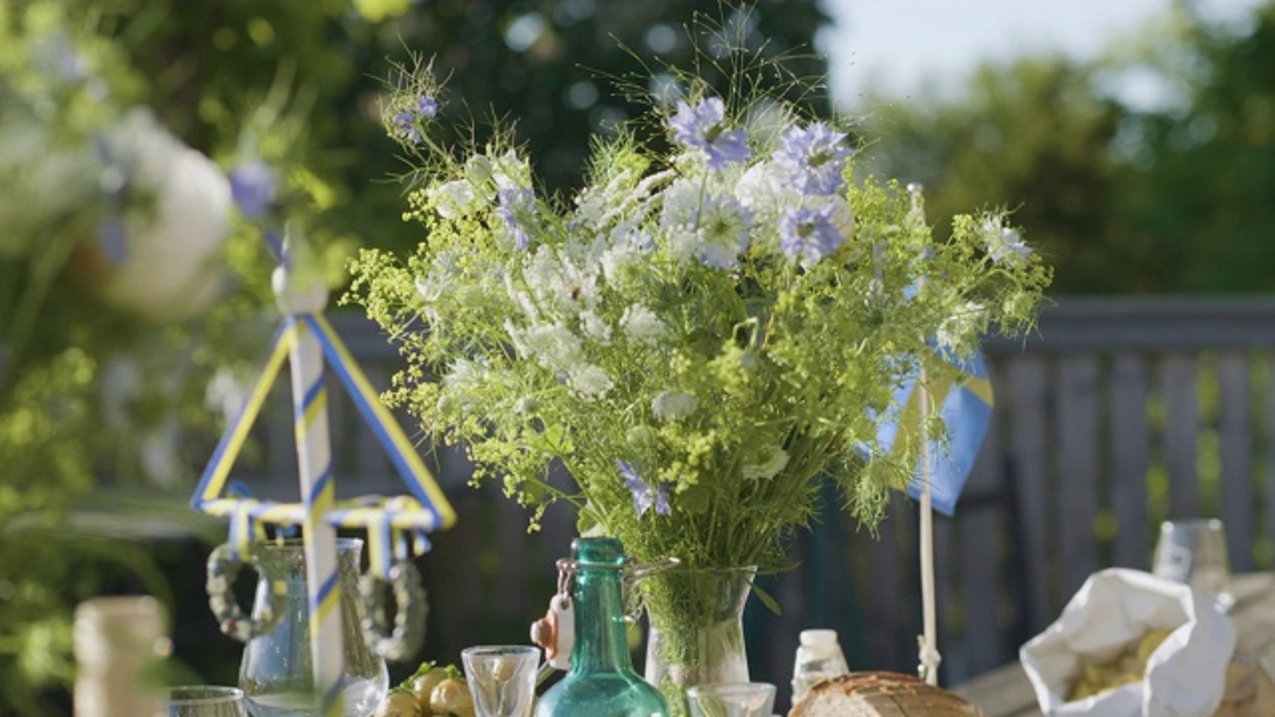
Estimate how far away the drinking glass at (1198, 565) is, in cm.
366.8
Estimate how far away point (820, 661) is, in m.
2.913
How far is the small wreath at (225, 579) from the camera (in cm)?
225.4
